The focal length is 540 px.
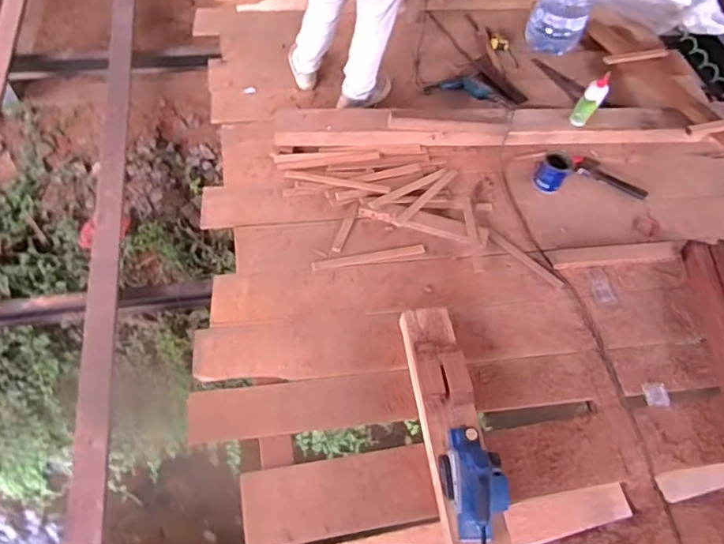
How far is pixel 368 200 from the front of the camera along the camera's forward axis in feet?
6.22

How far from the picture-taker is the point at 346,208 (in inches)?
74.33

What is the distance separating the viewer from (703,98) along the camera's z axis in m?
2.33

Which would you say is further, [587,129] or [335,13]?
[587,129]

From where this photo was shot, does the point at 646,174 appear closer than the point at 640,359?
No

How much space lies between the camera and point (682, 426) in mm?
1571

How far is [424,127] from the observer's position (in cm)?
206.2

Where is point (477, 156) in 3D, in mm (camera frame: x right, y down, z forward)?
(447, -448, 2099)

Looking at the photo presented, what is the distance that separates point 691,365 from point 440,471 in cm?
93.0

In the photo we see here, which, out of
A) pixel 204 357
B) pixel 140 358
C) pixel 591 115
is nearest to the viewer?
pixel 204 357

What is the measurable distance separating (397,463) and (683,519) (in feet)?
2.48

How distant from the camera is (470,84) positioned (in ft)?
7.42

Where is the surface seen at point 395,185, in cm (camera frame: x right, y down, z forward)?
(12.6, -33.1, 206.5)

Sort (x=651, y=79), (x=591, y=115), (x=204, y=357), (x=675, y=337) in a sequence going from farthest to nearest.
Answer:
(x=651, y=79) → (x=591, y=115) → (x=675, y=337) → (x=204, y=357)

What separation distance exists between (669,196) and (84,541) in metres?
2.22

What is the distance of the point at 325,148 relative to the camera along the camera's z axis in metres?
2.03

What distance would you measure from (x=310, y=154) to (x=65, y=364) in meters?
1.64

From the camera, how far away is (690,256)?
1898 millimetres

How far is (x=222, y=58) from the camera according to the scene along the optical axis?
7.727 ft

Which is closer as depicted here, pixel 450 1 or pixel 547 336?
pixel 547 336

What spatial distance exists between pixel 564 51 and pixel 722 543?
1.94 m

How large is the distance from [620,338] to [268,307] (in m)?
1.14

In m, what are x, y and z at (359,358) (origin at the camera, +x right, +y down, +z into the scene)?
(-0.008, 0.257, 1.592)
